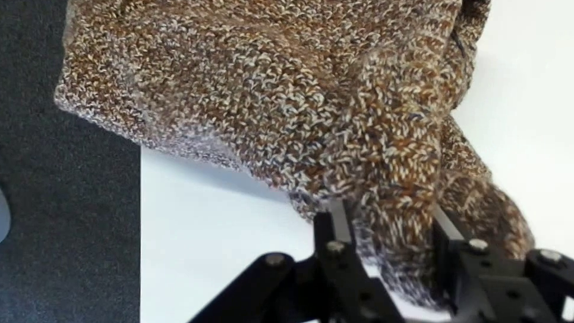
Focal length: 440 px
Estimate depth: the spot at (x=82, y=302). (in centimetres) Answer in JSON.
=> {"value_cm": 246}
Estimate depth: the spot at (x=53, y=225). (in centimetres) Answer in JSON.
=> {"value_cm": 226}
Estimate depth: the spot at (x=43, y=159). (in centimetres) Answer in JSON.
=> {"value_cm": 208}
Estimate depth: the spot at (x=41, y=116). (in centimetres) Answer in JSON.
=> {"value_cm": 196}
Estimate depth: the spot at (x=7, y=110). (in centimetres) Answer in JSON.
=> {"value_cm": 198}
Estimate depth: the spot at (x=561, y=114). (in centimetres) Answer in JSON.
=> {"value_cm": 40}
